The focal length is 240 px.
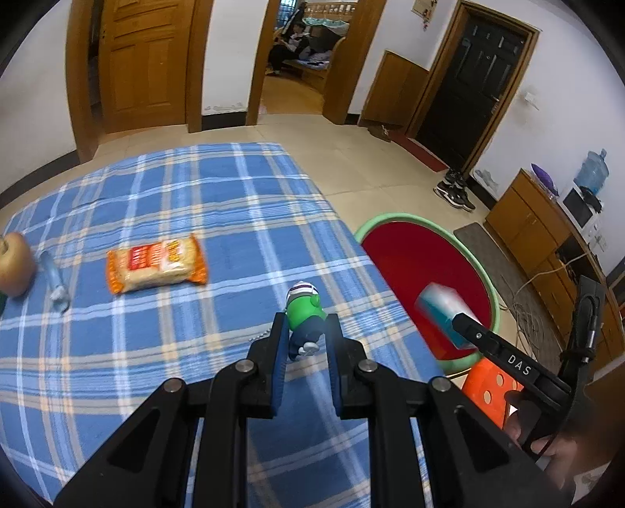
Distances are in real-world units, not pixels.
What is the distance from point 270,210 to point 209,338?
0.157 meters

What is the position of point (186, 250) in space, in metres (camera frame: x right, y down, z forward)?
(-0.106, -0.007, 0.187)

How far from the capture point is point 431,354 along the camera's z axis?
0.655ft

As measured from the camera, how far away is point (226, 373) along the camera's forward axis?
68 mm

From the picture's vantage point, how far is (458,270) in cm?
35.5

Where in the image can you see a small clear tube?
(54, 279)

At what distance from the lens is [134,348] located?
0.468 ft

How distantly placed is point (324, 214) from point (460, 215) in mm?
1699

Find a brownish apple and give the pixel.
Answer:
(13, 263)

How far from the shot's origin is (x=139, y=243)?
0.199m

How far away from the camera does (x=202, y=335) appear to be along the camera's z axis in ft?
0.547

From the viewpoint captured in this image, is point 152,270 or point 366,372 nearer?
point 366,372

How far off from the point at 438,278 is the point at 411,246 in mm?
84

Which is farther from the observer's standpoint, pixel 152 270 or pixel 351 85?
pixel 351 85

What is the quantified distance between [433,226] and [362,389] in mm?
352

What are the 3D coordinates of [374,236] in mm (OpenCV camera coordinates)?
(95, -33, 343)

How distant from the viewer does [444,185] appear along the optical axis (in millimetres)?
1594

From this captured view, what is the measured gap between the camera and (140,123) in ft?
4.364

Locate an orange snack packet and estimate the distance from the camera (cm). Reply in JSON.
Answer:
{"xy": [156, 265], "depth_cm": 17.1}

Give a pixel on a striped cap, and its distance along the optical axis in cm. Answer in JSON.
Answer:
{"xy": [302, 289], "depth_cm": 13.7}

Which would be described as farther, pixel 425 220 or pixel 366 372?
pixel 425 220
